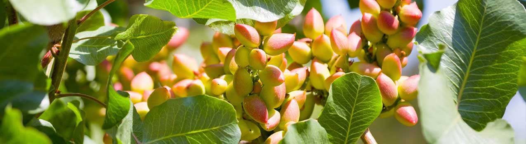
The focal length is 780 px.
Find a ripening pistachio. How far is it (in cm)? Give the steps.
Location: (278, 43)
Opposite edges: (263, 49), (295, 36)
Size in the image = √((295 − 263)² + (49 − 36)²) = 35 px
Actual size ≈ 2.2 cm
Depth = focal length × actual size / size in the image = 780 × 2.2 / 35 = 49.0 cm
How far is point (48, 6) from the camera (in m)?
0.393
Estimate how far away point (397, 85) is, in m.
0.530
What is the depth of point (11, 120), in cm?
37.8
